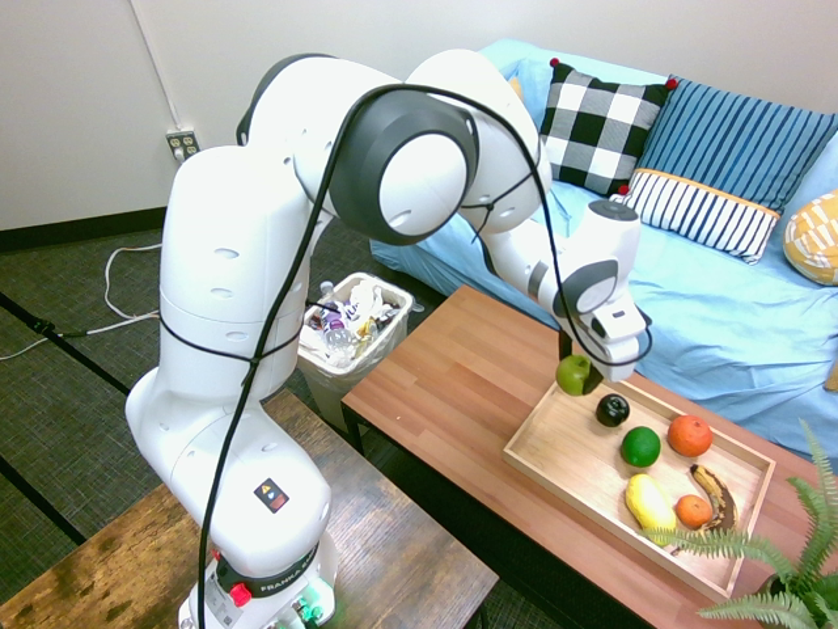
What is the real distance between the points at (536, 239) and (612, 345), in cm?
19.9
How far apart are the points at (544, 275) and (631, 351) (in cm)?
20.5
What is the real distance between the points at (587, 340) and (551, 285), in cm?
19.8
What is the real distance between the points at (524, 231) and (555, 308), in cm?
12.0
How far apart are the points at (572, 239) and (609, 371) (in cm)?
23.0
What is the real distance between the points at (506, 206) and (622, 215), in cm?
27.1
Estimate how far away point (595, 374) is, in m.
0.865
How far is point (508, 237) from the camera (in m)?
0.730
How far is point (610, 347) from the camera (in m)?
0.765
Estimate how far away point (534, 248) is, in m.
0.710
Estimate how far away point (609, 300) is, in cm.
77.0
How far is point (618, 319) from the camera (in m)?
0.759
